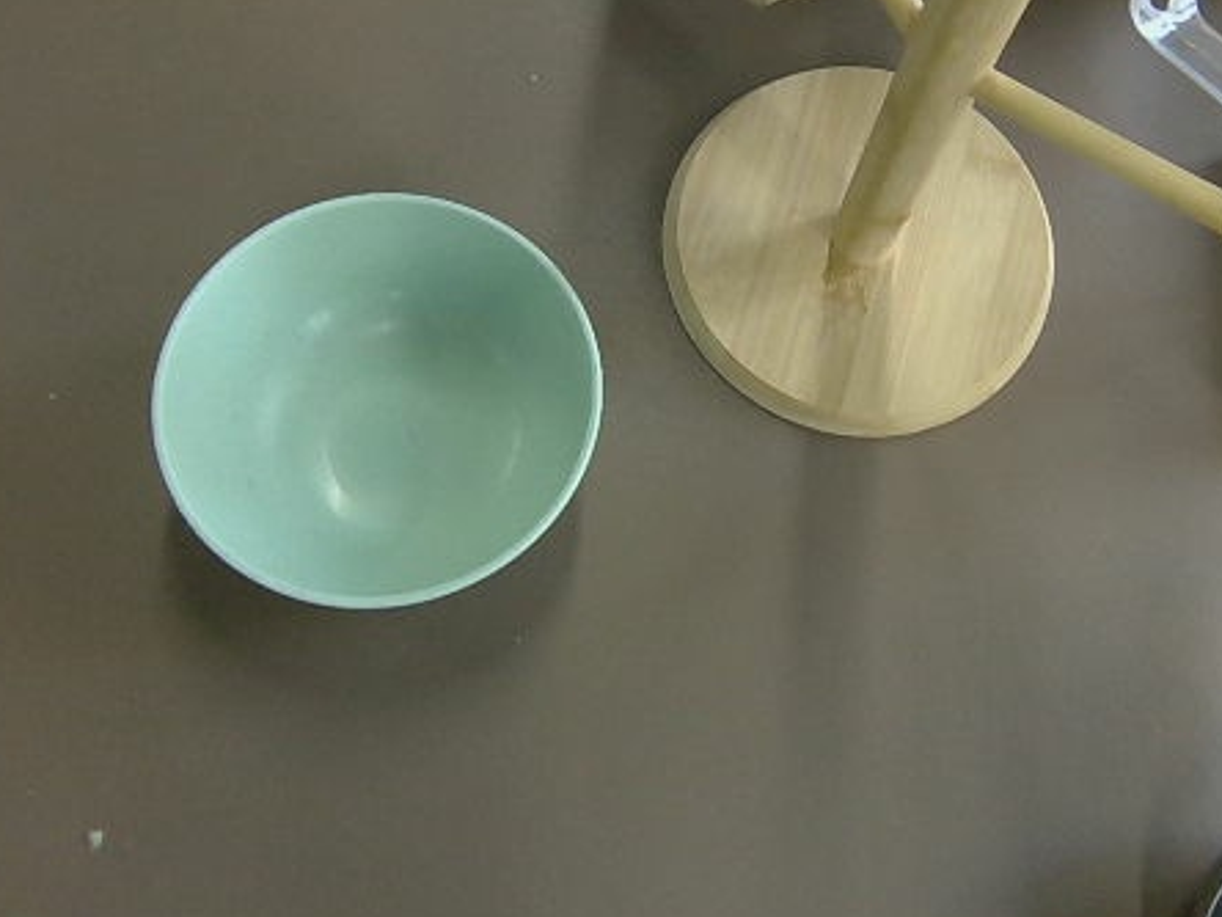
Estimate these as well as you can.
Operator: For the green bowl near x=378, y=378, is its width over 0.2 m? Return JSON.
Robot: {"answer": false}
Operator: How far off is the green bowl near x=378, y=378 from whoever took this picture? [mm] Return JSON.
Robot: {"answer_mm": 437}
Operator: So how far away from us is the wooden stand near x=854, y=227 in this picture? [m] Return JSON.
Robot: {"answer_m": 0.446}
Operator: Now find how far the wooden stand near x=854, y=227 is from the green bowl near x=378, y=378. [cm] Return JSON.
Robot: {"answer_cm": 17.3}
